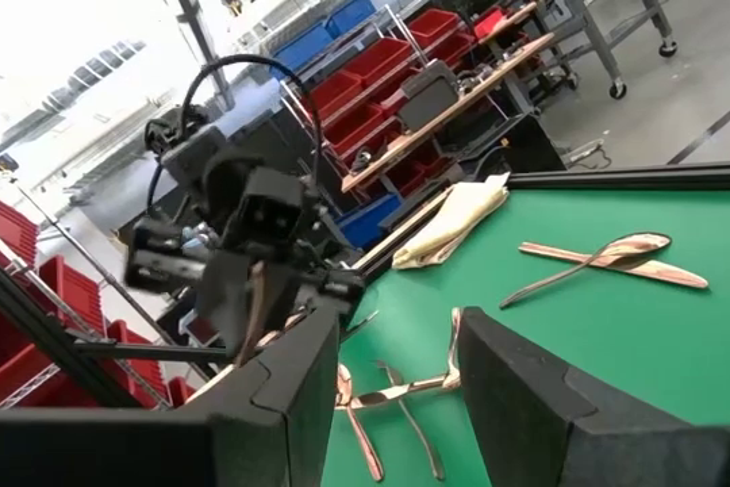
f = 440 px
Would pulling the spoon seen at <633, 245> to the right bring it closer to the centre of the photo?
no
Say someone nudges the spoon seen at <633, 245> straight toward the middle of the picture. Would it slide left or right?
left
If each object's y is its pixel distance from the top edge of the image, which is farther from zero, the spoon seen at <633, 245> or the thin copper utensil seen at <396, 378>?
the thin copper utensil
